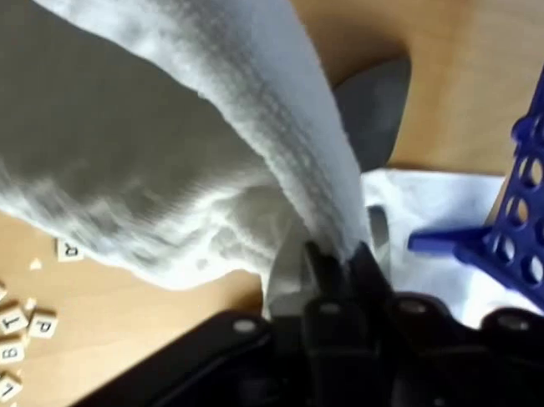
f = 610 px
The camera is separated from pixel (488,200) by 59 centimetres.
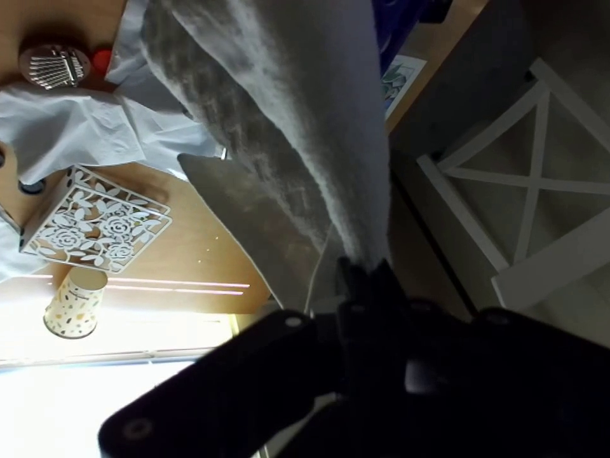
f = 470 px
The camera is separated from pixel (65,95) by 50 centimetres.
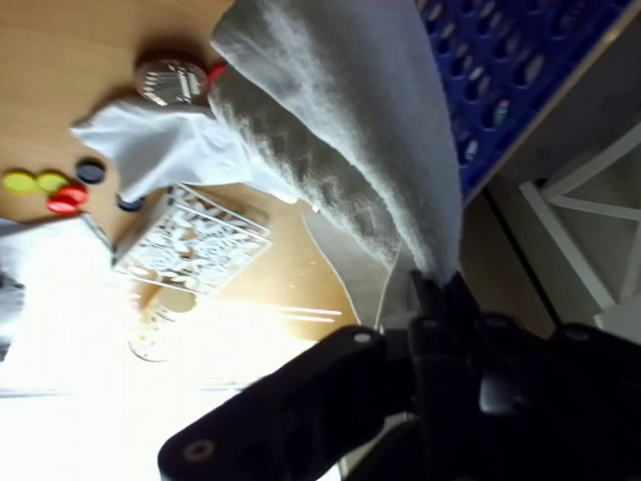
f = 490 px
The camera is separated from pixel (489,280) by 127 centimetres.
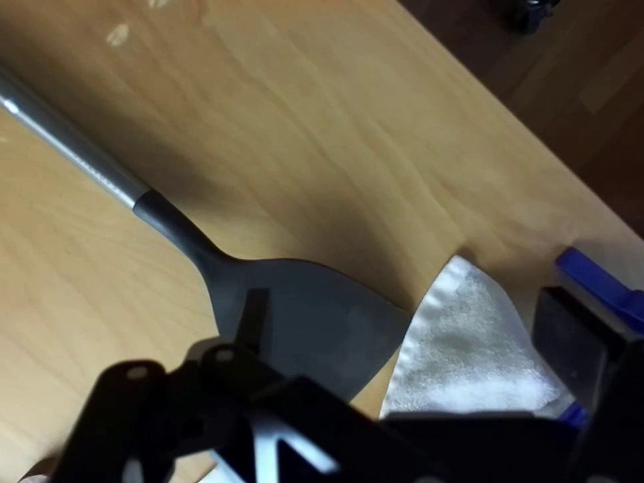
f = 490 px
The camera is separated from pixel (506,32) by 101 centimetres.
